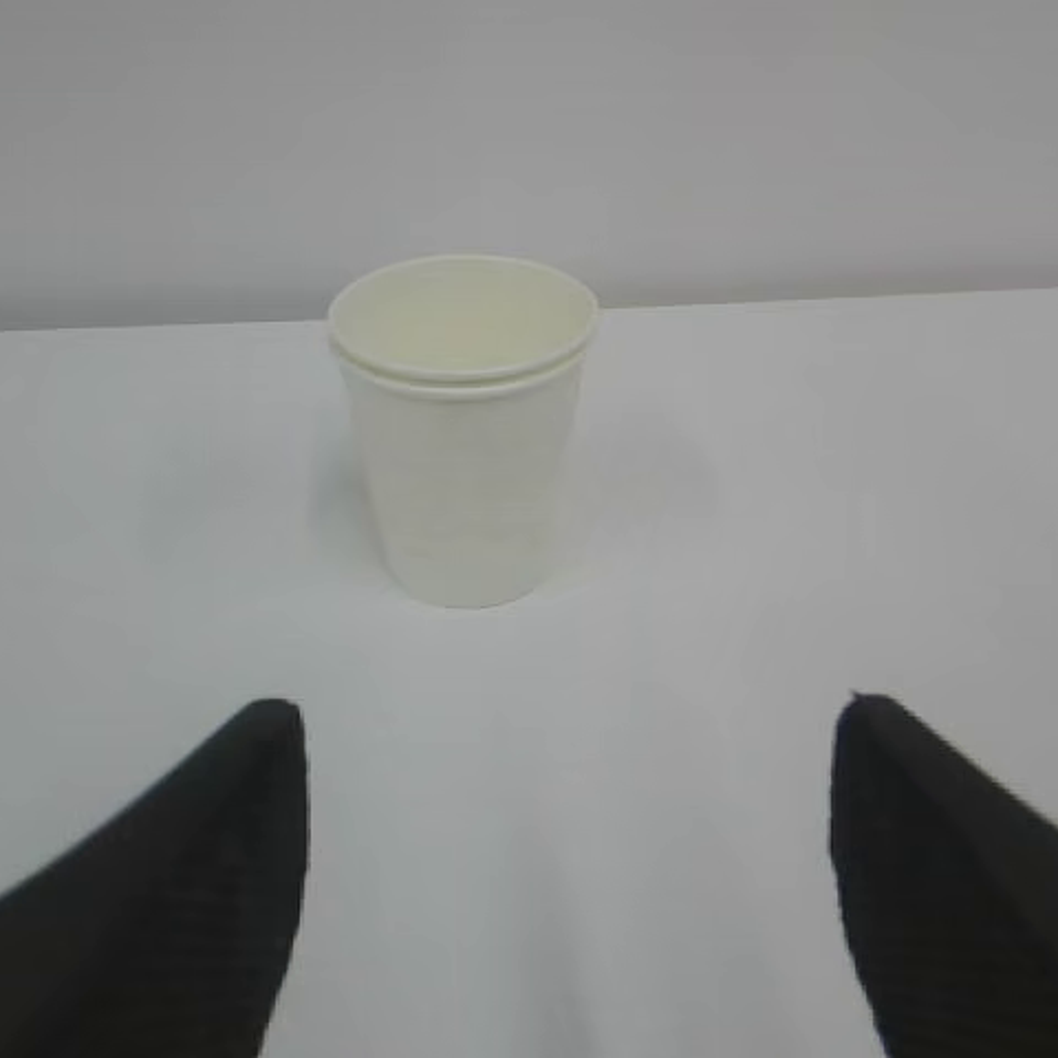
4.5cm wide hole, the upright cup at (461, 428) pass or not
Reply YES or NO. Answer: NO.
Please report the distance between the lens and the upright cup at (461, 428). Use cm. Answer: About 27.6cm.
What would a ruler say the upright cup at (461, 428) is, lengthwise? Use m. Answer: Maybe 0.101m.
